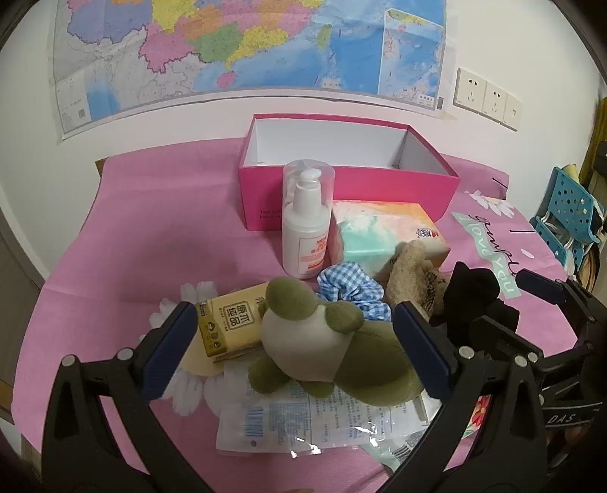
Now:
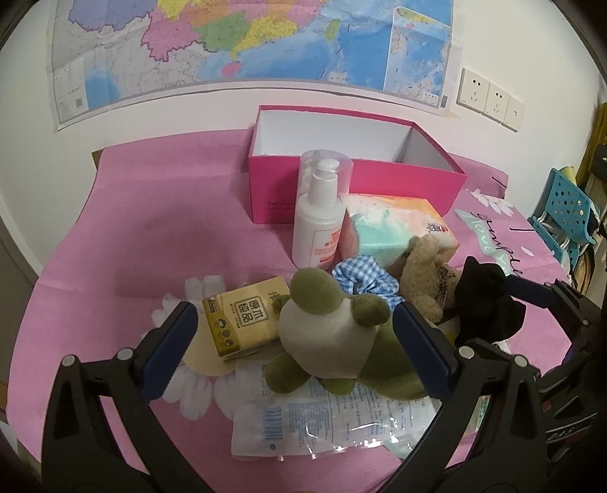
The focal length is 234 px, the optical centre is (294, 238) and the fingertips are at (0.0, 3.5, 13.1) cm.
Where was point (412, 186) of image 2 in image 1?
[403, 191]
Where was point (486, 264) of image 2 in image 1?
[476, 269]
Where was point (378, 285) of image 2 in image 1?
[361, 292]
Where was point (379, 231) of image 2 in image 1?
[365, 238]
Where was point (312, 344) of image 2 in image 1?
[288, 349]
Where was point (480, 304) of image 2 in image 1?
[468, 310]
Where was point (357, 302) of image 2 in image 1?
[330, 309]
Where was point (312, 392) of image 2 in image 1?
[292, 394]
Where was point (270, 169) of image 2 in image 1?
[260, 178]
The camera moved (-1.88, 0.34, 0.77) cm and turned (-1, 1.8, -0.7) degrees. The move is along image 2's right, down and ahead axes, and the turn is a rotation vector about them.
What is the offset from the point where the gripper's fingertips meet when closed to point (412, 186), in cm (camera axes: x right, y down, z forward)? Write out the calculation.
In image 1: (403, 191)
Lens distortion: too large to triangulate
Depth by eye: about 25.3 cm
Right of the camera: about 14.4 cm
Down from the camera: about -6.3 cm
From the fingertips = (right, down, depth) - fingertips = (14.4, -6.3, 25.3) - (0.0, 3.5, 13.1) = (14.4, -9.8, 12.2) cm
Is that point where the fingertips would close? no
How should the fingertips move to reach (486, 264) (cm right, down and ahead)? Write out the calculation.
In image 1: (476, 269)
Lens distortion: too large to triangulate
Depth by eye: about 16.6 cm
Right of the camera: about 18.3 cm
Down from the camera: about 2.5 cm
From the fingertips = (right, down, depth) - fingertips = (18.3, 2.5, 16.6) - (0.0, 3.5, 13.1) = (18.3, -1.0, 3.5) cm
Is that point where the fingertips would close? no
